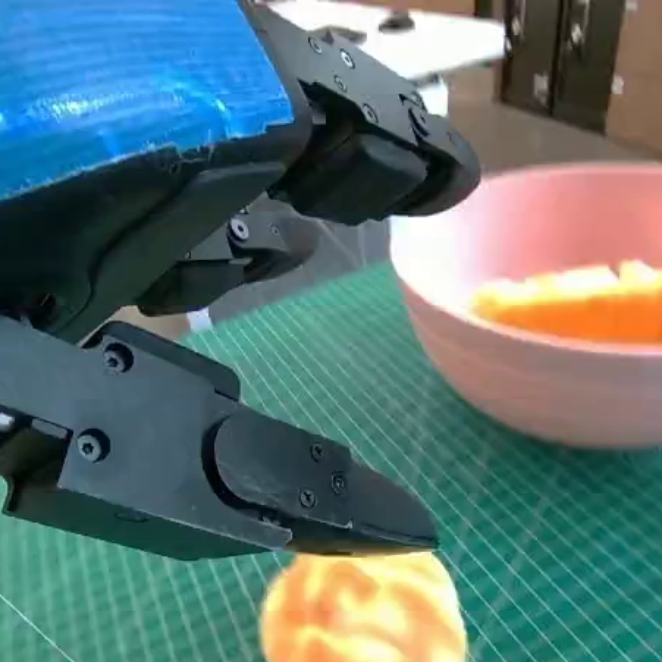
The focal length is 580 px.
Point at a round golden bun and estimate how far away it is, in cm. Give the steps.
Pixel: (367, 633)
Edges: (260, 628), (466, 628)
Size in pixels = 466 - 260 = 206 px
Physical size ≈ 7.4 cm
Depth = focal length × physical size / size in pixels = 580 × 7.4 / 206 = 20.8 cm
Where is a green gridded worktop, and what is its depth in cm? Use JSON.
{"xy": [621, 573], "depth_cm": 23.6}
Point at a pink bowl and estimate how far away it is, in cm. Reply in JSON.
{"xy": [533, 380], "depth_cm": 23.6}
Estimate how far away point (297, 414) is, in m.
0.357
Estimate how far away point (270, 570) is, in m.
0.267
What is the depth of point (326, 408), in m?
0.357
